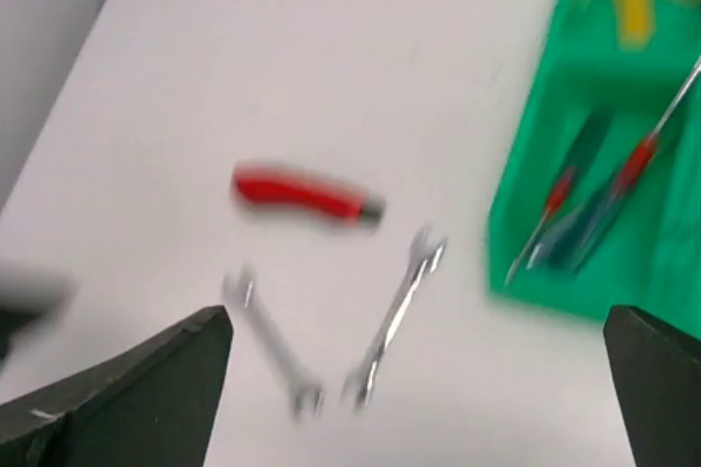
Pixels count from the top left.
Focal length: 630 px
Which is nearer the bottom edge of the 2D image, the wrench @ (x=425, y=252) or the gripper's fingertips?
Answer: the gripper's fingertips
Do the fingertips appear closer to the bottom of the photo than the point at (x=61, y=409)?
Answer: no
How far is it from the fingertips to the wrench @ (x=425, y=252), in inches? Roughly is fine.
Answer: 15
